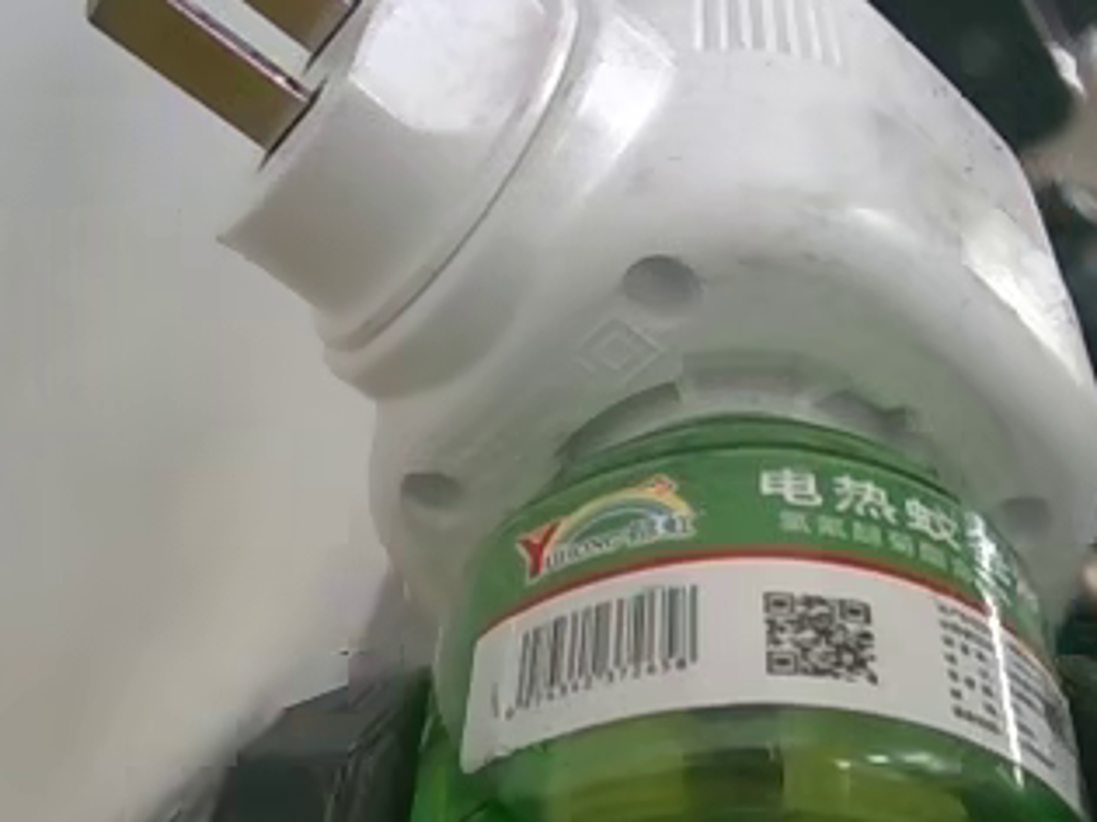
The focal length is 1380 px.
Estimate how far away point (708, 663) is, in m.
0.073
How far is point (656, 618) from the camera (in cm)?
7.6
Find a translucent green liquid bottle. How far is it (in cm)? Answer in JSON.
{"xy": [715, 701], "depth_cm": 7.2}
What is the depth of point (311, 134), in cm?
9.3
